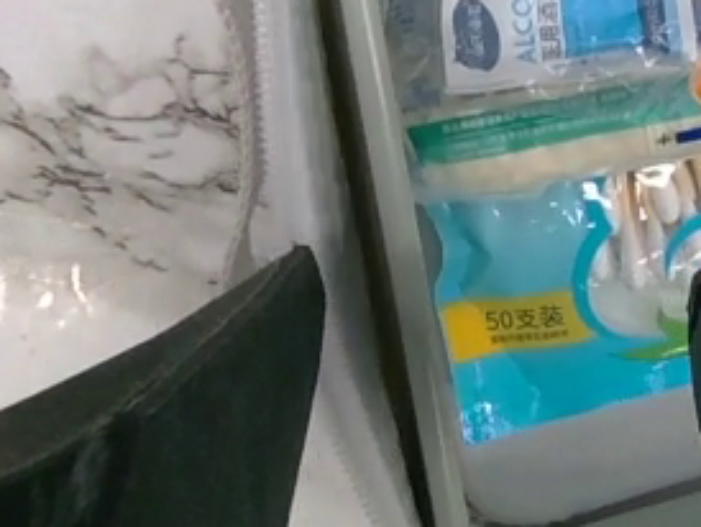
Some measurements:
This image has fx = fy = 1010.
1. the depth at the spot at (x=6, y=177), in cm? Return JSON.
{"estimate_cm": 23.1}
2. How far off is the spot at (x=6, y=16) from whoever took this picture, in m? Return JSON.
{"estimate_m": 0.222}
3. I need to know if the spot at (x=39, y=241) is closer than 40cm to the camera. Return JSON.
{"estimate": true}
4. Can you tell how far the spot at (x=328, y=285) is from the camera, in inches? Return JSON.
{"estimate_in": 6.1}
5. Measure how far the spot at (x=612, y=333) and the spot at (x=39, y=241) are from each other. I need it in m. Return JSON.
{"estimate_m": 0.127}
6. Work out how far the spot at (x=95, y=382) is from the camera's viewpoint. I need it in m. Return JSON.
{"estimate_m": 0.105}
